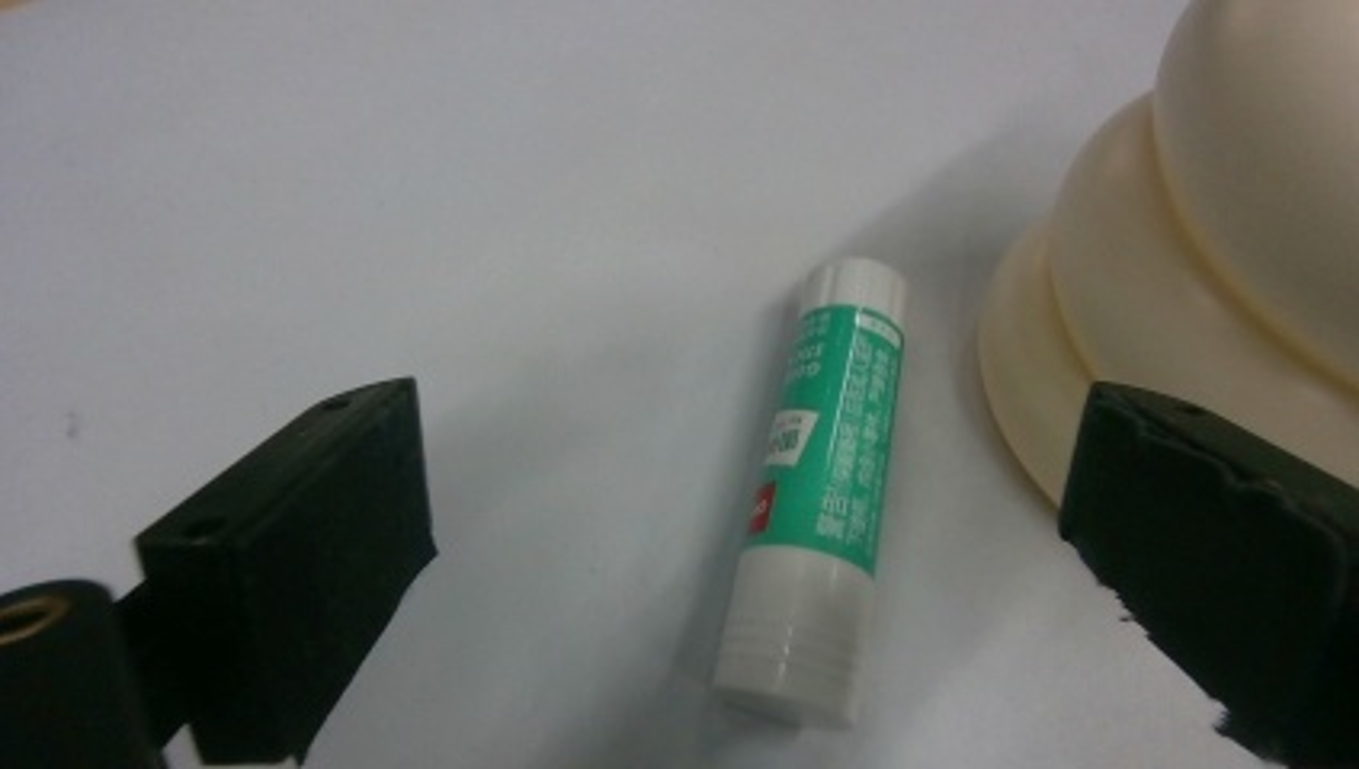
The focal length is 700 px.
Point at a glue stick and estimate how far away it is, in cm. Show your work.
Pixel: (815, 498)
Opposite edges: (764, 480), (881, 499)
Apparent size = sqrt((881 - 764)^2 + (499 - 480)^2) = 119 px
Real size: about 2.2 cm
Distance from the camera = focal length * real size / apparent size = 700 * 2.2 / 119 = 12.9 cm
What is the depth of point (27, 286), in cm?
16.5
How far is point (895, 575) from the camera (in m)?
0.148
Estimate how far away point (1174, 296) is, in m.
0.110
